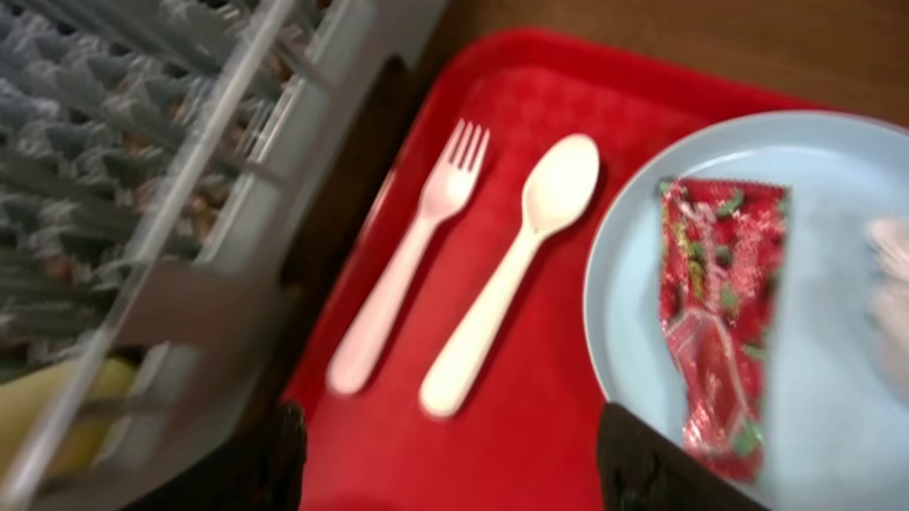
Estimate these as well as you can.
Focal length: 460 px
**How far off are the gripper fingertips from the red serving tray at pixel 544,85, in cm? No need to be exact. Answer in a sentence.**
The gap between the jaw tips and the red serving tray at pixel 544,85 is about 21 cm.

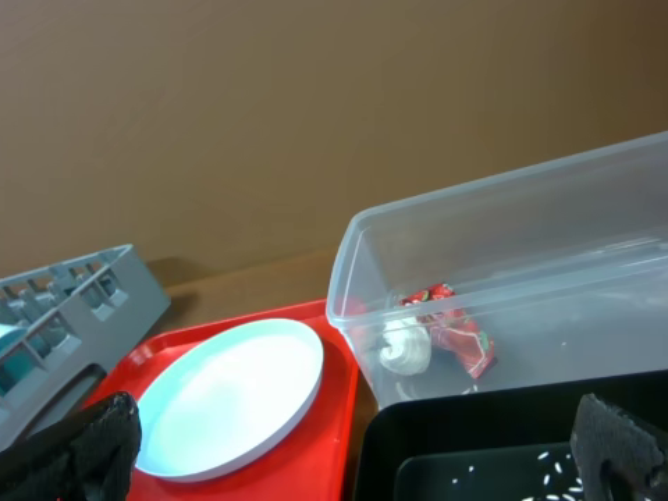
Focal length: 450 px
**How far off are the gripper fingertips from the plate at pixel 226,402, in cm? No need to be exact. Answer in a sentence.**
The gap between the jaw tips and the plate at pixel 226,402 is about 35 cm.

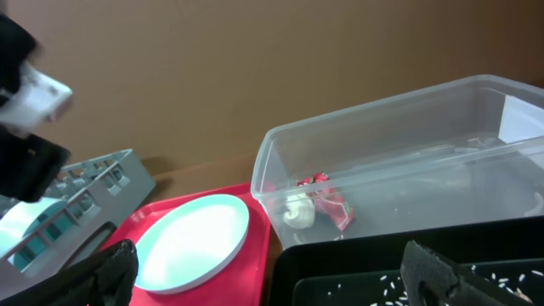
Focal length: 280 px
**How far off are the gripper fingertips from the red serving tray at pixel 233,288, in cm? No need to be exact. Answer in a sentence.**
The gap between the jaw tips and the red serving tray at pixel 233,288 is about 25 cm.

